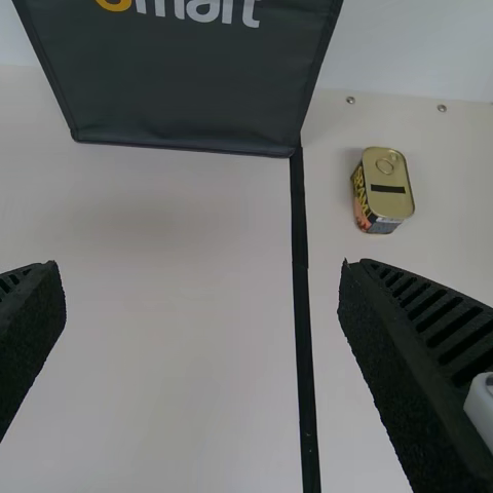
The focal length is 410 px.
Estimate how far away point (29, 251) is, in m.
0.46
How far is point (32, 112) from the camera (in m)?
0.54
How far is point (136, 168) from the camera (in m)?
0.51
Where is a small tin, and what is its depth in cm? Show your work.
Position in the image: (384, 204)
Opposite edges: (379, 148), (386, 233)
Size in the image = √((386 − 379)² + (233 − 148)²) = 85 px
Actual size ≈ 10.5 cm
Depth = focal length × actual size ÷ size in the image = 410 × 10.5 ÷ 85 = 50.6 cm
